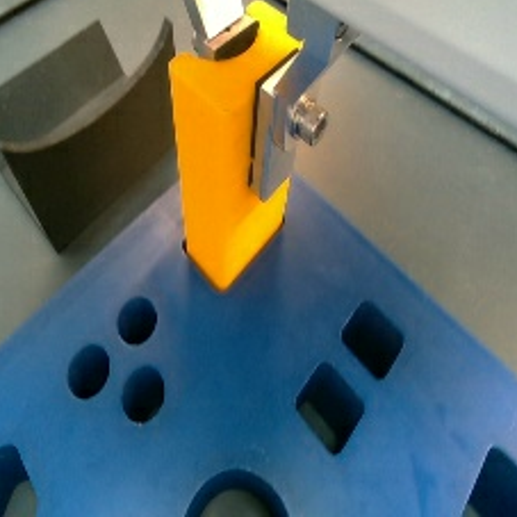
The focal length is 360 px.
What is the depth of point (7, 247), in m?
0.244
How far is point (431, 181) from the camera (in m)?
0.272
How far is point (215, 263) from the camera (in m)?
0.166
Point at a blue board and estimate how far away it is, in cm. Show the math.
Pixel: (326, 381)
Edges: (1, 348), (481, 348)
Span in pixels = 481 − 1 = 480 px
Actual span ≈ 21.9 cm
Distance = focal length × actual span / span in pixels = 360 × 21.9 / 480 = 16.4 cm
